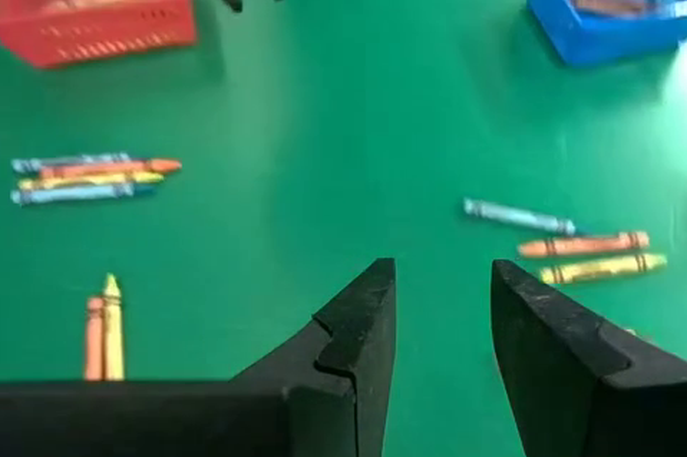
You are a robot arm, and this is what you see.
Question: Wedging a spacer between the blue crayon @ x=27, y=196 and the orange-red crayon @ x=158, y=165, should it be placed just right or left of the blue crayon @ x=27, y=196 in the image?
Answer: Right

Question: Listing them left to right as the camera sees them, which should I name first, the orange-red crayon @ x=158, y=165 or the blue crayon @ x=27, y=196?
Answer: The blue crayon

